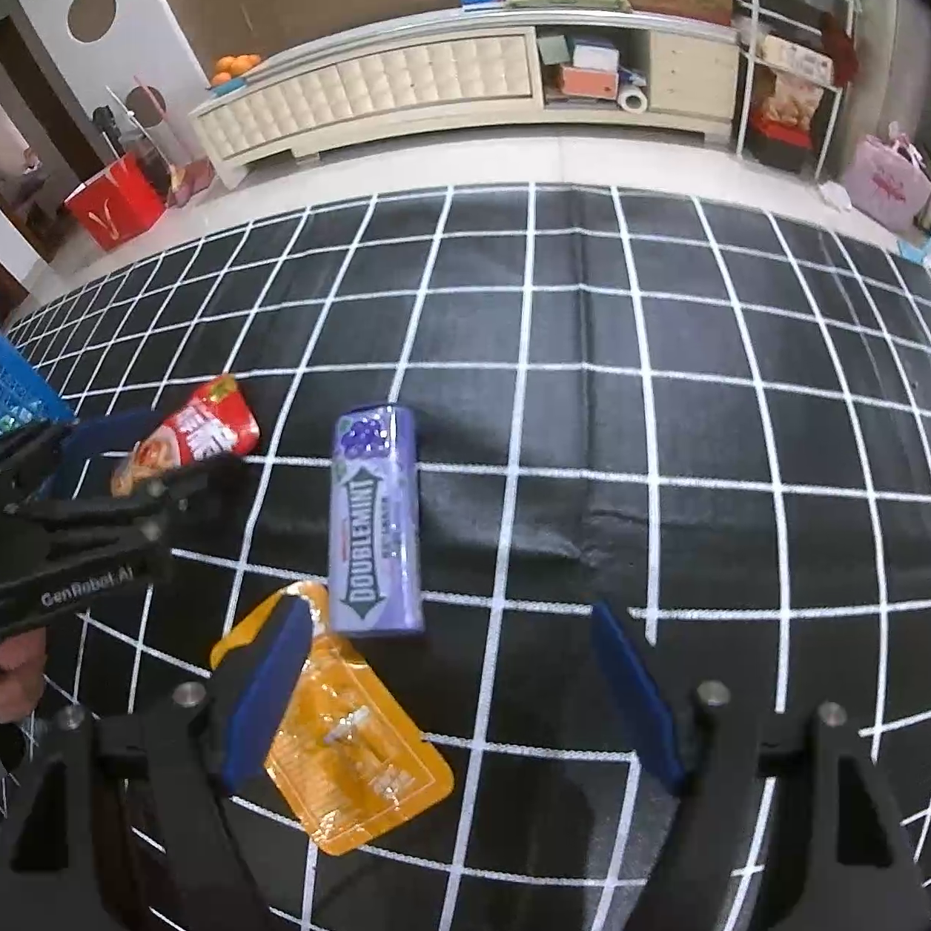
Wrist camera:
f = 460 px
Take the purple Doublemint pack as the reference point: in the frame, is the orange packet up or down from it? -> down
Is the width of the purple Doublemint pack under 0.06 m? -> Yep.
